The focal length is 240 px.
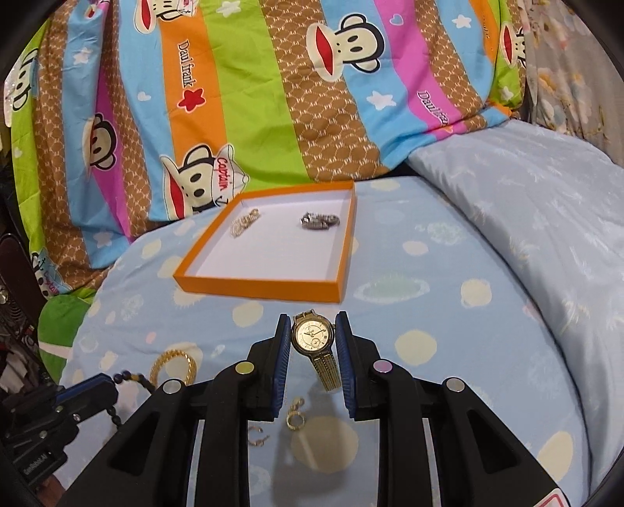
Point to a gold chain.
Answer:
[244, 224]

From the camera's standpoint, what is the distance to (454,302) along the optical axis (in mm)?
200

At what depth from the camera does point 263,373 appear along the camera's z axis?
7.7 cm

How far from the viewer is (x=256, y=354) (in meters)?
0.088

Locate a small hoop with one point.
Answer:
(256,437)

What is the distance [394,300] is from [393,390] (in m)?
0.163

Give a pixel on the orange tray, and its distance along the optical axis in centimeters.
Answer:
[257, 288], 24.1 centimeters

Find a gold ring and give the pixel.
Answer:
[295,417]

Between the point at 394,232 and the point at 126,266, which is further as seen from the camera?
the point at 126,266

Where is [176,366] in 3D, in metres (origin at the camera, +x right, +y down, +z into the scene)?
(-0.143, 0.108, 0.207)

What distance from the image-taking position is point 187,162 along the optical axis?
0.452 meters

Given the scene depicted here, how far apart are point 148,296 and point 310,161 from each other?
38.2 centimetres

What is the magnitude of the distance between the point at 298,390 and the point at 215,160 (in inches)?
19.33

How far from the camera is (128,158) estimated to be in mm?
487

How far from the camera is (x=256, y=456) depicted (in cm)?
13.6

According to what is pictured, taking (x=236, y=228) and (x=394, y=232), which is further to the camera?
(x=236, y=228)

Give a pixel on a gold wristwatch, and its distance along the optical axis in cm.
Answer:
(313,335), 11.0 cm

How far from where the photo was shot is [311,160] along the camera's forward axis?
17.86 inches

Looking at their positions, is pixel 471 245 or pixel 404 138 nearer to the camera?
pixel 471 245

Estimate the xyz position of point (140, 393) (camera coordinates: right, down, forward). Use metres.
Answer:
(-0.189, 0.143, 0.185)

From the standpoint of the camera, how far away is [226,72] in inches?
16.27

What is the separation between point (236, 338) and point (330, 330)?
0.145 meters
